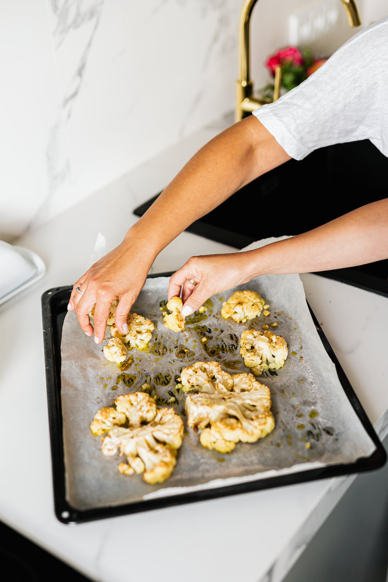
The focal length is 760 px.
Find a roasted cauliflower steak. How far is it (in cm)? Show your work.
Pixel: (144, 437)
Edge pixels: (128, 394), (162, 482)
Size in pixels = sqrt((162 - 128)**2 + (482 - 394)**2) = 94 px
Actual size ~ 11.5 cm
Distance from the camera = focal length * actual size / size in pixels = 760 * 11.5 / 94 = 93.0 cm
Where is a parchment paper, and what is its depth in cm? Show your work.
Pixel: (198, 465)
Edge pixels: (63, 416), (340, 386)
Size in pixels = sqrt((340 - 63)**2 + (416 - 386)**2) = 279 px
Actual size ~ 36.0 cm
Distance from the camera = focal length * actual size / size in pixels = 760 * 36.0 / 279 = 98.1 cm
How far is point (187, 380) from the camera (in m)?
1.018
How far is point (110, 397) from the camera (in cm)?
101.2
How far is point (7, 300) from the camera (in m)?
1.206
